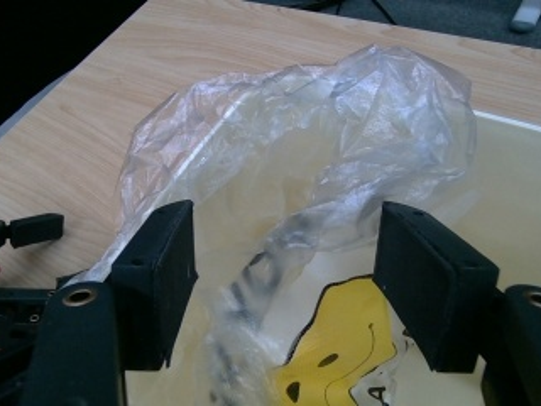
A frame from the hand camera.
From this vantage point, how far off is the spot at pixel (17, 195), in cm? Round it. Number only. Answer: 35
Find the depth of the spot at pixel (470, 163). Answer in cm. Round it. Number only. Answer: 14
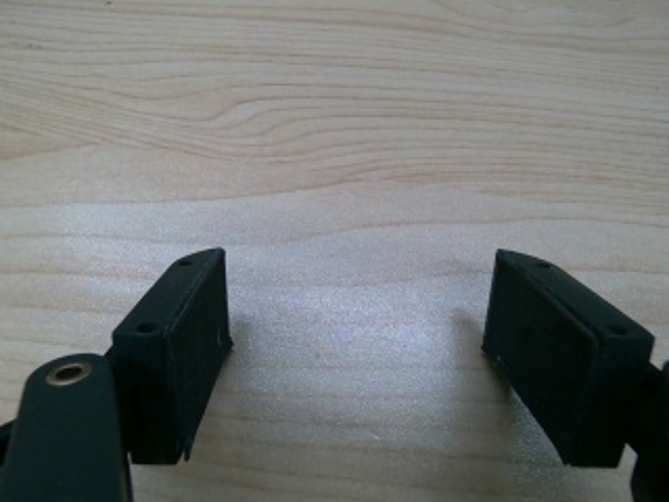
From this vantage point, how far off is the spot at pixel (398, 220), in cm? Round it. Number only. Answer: 12
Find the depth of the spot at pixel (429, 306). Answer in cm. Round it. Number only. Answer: 11
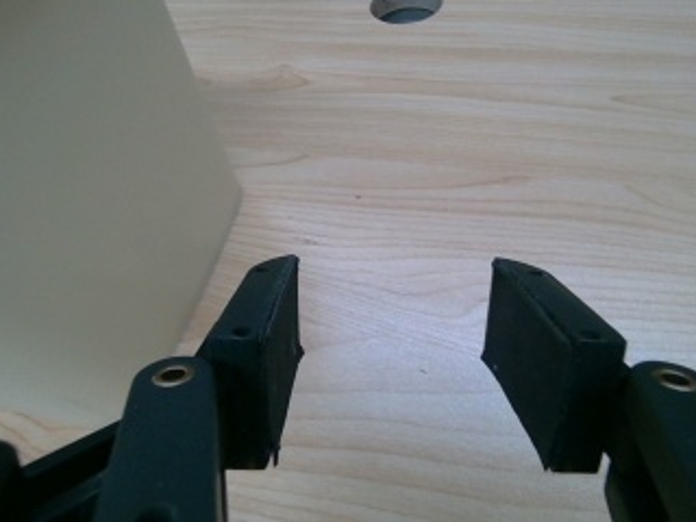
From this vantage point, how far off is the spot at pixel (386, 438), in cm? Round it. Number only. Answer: 17
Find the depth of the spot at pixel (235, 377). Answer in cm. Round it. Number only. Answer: 7
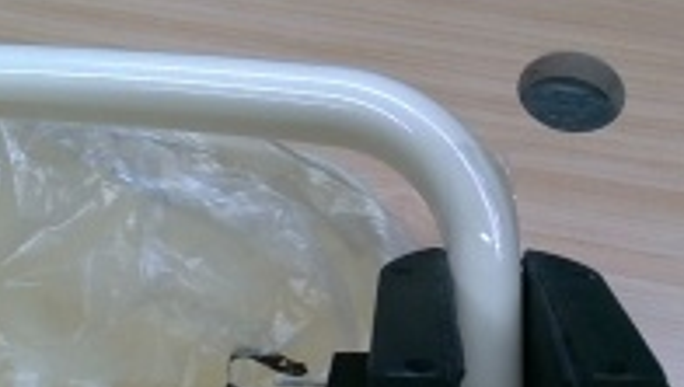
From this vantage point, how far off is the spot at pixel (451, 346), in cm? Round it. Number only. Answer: 8
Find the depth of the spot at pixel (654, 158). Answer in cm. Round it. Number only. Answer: 33
